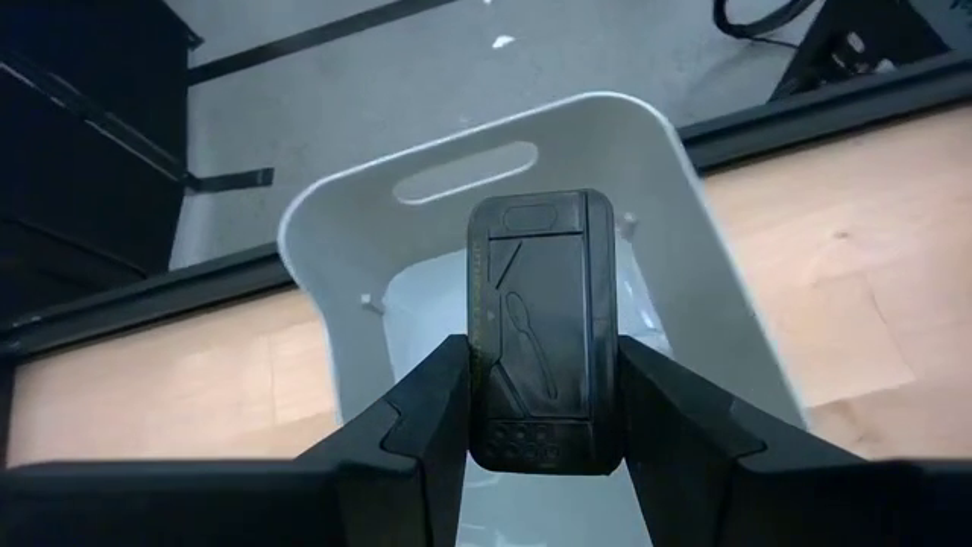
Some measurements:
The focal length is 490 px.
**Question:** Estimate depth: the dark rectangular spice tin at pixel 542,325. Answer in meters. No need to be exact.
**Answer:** About 0.10 meters.

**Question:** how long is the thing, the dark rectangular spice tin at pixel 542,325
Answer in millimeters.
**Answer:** Around 56 millimeters long.

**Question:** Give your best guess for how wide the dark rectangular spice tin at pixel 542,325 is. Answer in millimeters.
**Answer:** About 30 millimeters.

